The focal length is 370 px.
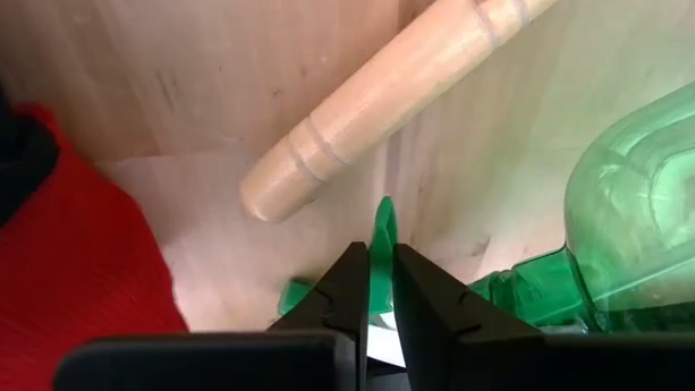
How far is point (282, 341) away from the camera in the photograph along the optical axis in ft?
0.12

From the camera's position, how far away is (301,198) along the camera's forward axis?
0.09 meters

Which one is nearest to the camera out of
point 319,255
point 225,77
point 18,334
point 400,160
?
point 18,334

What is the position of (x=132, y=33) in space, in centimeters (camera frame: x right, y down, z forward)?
(-4.8, -3.6, 8.2)

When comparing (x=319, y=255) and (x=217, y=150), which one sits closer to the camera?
(x=217, y=150)

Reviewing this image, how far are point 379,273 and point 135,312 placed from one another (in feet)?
0.21

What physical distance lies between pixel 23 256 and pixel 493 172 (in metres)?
0.12

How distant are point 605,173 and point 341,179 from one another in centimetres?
9.2

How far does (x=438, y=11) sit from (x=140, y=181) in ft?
0.30

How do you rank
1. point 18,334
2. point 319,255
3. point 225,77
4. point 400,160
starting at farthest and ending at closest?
point 319,255 > point 400,160 > point 225,77 > point 18,334

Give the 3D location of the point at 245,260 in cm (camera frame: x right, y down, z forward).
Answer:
(-3.7, 2.3, 13.2)

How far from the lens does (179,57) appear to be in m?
0.09

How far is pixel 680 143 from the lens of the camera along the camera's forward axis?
0.384 ft

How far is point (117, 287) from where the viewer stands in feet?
0.27

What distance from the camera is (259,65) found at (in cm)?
9.0

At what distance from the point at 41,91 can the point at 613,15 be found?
0.472ft

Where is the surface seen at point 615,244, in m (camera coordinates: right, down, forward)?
(0.093, 0.017, 0.126)

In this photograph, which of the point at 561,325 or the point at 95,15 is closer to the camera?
the point at 95,15

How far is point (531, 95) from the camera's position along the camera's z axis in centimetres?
10.7

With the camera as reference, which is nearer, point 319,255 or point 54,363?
point 54,363

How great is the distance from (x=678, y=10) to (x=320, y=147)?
103 mm

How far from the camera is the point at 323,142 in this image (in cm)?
8.7

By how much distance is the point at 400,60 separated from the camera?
8.0 centimetres
